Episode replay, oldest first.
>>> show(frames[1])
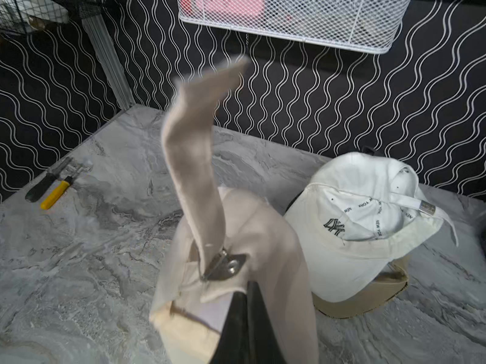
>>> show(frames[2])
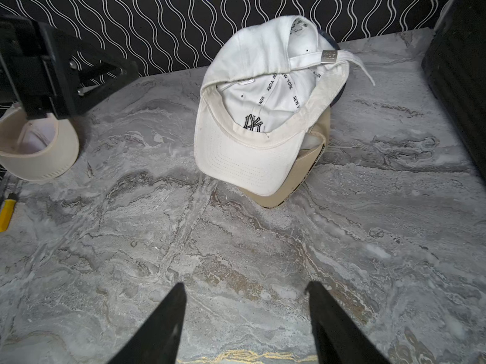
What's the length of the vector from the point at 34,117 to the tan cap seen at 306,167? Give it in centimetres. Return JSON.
{"estimate_cm": 31.2}
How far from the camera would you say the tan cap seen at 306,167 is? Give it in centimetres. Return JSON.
{"estimate_cm": 30.2}
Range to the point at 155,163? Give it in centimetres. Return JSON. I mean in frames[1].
{"estimate_cm": 58.5}
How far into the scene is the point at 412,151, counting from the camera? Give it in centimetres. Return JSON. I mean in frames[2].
{"estimate_cm": 35.7}
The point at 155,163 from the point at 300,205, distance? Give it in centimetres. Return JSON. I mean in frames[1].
{"estimate_cm": 42.6}
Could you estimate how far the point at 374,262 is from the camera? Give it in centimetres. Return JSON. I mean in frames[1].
{"estimate_cm": 32.9}
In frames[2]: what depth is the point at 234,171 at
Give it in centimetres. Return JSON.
{"estimate_cm": 37.7}
